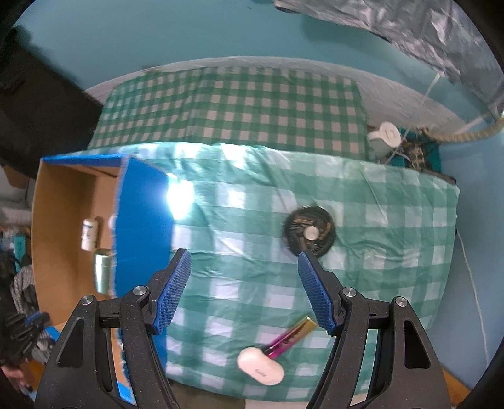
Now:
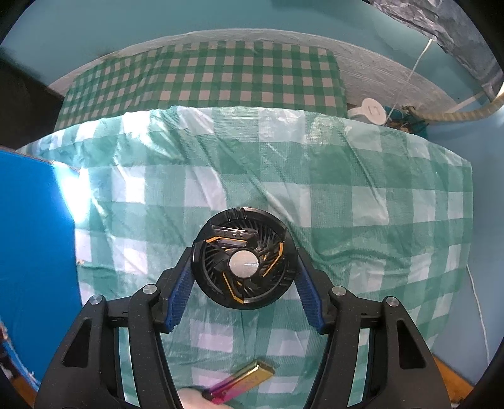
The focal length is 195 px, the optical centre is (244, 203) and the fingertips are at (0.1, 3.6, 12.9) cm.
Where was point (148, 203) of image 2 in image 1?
[246, 208]
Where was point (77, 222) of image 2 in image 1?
[177, 219]
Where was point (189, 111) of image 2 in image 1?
[274, 153]
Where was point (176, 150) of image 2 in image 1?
[266, 176]
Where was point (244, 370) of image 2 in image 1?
[297, 323]
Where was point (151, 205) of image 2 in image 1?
[249, 210]
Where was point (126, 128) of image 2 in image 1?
[226, 156]
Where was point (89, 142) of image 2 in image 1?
[191, 160]
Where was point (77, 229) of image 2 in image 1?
[176, 224]
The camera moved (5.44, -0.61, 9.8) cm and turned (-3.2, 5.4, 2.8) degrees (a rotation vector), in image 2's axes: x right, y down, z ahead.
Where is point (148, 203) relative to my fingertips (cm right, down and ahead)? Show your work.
Same point in image 1: (246, 208)
Lens distortion: too large to triangulate
Estimated depth ≈ 13.5 cm
Right of the camera ≈ -7.2 cm
Down from the camera ≈ -0.1 cm
From the fingertips = (right, down, depth) - fingertips = (-7.2, -0.1, 13.5) - (0.1, 3.6, 12.9) = (-7.3, -3.7, 0.6) cm
Between the fingers? no
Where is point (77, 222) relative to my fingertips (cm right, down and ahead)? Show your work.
Same point in image 1: (177, 219)
Lens distortion: too large to triangulate
Estimated depth ≈ 13.7 cm
Right of the camera ≈ -16.2 cm
Down from the camera ≈ 1.8 cm
From the fingertips = (right, down, depth) - fingertips = (-16.2, 1.8, 13.7) - (0.1, 3.6, 12.9) = (-16.3, -1.8, 0.8) cm
Between the fingers? no
